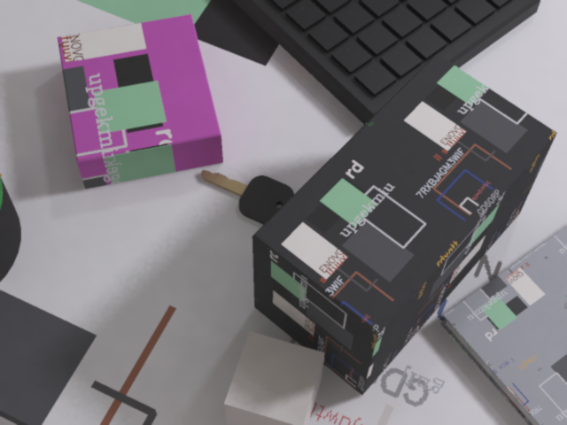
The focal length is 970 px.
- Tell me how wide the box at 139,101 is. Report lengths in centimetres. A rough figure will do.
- 7 centimeters
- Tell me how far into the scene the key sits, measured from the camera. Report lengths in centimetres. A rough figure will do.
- 50 centimeters
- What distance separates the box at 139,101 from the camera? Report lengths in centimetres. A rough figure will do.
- 50 centimeters
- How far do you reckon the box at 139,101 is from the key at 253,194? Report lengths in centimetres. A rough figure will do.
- 8 centimeters
